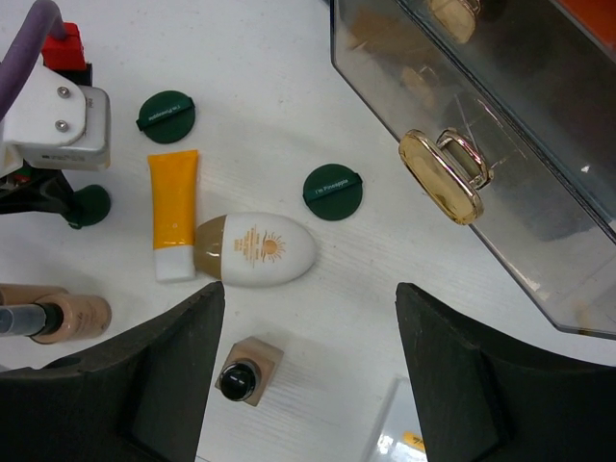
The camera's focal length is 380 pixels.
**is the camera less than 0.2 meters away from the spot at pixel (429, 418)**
Yes

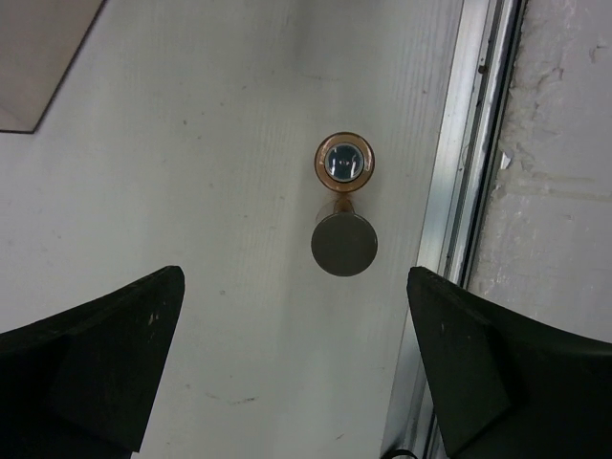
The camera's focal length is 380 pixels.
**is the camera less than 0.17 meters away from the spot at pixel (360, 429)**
No

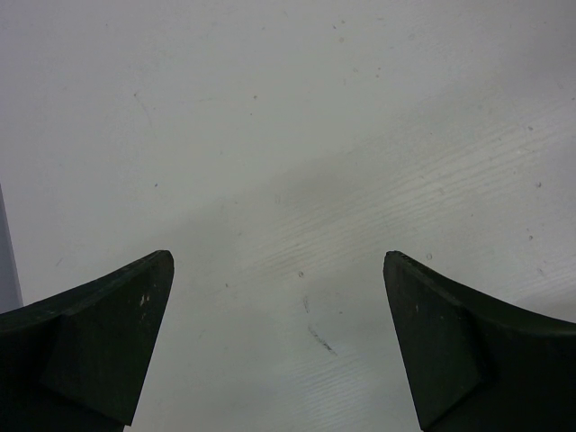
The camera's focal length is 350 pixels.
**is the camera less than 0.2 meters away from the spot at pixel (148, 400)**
No

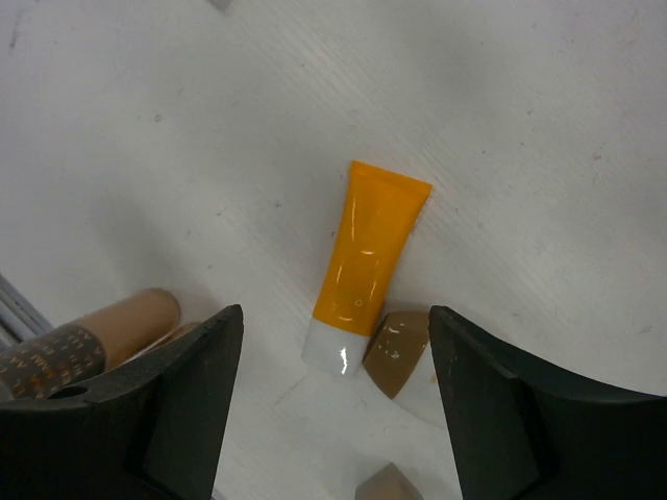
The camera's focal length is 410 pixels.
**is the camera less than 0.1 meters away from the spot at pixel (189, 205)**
No

